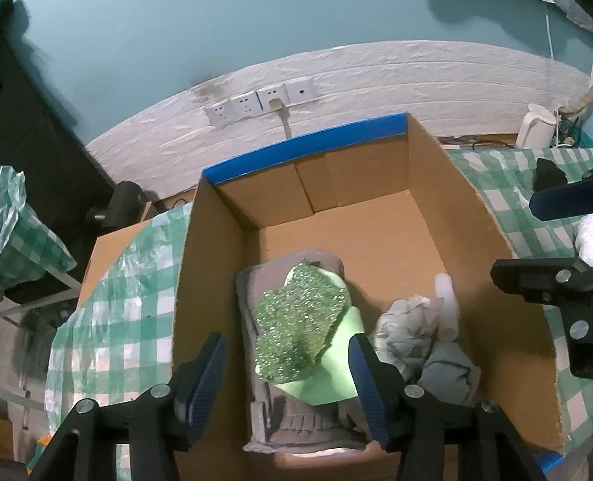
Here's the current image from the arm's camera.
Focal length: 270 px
**Which of these is closer to the viewer: the spot at (231,61) or the spot at (97,161)?**
The spot at (231,61).

**need distance the spot at (419,419) to the spot at (265,230)
Use inches.**
Around 11.9 inches.

**I'd like the distance from the camera to the spot at (419,419). Use inches.**
Around 2.2 inches.

**Depth reading at the spot at (191,370) (inches)?**
Around 3.1 inches.

